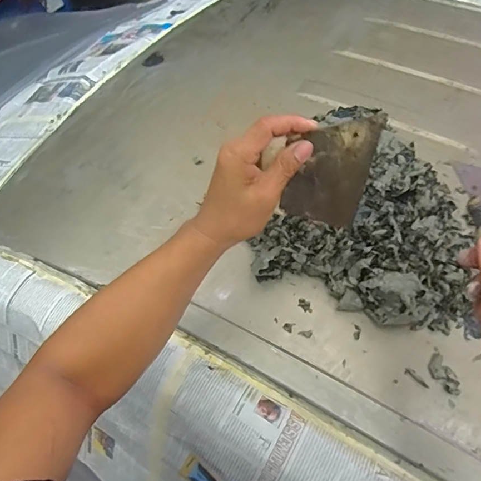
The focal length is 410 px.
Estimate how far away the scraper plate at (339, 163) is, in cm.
39.5
